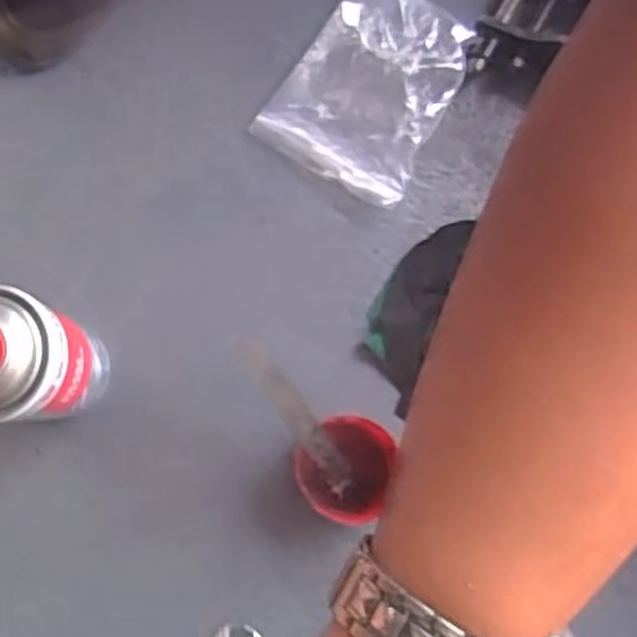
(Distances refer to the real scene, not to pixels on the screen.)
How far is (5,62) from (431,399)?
45.7cm

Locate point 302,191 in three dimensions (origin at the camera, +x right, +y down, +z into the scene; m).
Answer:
(-0.013, -0.094, 0.603)

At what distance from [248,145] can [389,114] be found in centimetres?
10.6

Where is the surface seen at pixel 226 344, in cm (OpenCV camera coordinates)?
(-6.7, 1.7, 58.7)

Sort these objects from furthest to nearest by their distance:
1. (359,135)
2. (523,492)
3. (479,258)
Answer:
(359,135), (479,258), (523,492)

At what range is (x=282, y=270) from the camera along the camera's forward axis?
59.9 cm

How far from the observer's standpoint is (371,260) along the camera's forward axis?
596mm

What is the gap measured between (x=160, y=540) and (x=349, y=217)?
10.20 inches

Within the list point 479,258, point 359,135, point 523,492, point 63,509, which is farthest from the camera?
point 359,135

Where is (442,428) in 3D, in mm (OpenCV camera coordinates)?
(33, 30, 241)

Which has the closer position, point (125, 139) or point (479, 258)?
point (479, 258)

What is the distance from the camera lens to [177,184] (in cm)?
59.5

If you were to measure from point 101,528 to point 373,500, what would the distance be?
181mm

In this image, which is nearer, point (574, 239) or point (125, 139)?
point (574, 239)

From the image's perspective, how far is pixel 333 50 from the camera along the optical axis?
0.60m

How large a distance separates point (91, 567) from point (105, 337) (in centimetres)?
15.2

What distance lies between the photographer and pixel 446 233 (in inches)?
23.32

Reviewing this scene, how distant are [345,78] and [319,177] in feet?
0.25

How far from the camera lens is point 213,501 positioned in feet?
1.86

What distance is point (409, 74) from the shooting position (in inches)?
23.47

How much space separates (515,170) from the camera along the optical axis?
25.0 cm

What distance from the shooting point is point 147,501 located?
1.838ft

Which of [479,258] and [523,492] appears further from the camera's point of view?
[479,258]
